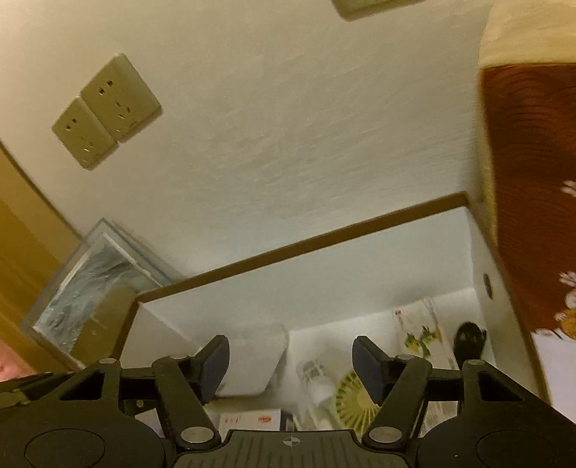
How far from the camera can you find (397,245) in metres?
0.240

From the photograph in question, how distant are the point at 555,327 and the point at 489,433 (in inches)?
8.71

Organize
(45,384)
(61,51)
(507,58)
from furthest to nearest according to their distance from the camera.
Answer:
(61,51) > (45,384) > (507,58)

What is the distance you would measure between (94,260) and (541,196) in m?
0.524

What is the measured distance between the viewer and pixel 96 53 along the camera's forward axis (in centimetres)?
27.8

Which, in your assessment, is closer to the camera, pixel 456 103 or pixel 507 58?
pixel 507 58

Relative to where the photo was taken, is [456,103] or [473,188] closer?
[456,103]

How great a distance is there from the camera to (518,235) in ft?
0.526

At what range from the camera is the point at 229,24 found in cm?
25.8

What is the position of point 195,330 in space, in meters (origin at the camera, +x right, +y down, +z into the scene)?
(-0.110, 0.113, 0.358)

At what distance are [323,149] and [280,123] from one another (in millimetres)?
54

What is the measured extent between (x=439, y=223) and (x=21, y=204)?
1.907 feet

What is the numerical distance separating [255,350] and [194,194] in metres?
0.213

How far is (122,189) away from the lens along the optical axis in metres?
0.414

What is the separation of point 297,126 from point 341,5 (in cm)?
13.8

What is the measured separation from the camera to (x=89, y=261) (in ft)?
1.375

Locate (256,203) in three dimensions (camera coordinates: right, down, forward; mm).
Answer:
(-39, -39, 403)

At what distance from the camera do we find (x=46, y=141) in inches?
14.34

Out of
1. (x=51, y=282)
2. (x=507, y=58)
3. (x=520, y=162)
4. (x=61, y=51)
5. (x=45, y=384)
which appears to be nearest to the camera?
(x=507, y=58)

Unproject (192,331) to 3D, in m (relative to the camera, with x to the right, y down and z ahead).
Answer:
(-0.116, 0.116, 0.362)

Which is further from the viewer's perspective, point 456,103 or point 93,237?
point 93,237

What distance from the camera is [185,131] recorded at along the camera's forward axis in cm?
34.4

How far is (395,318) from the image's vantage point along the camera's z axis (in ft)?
0.861
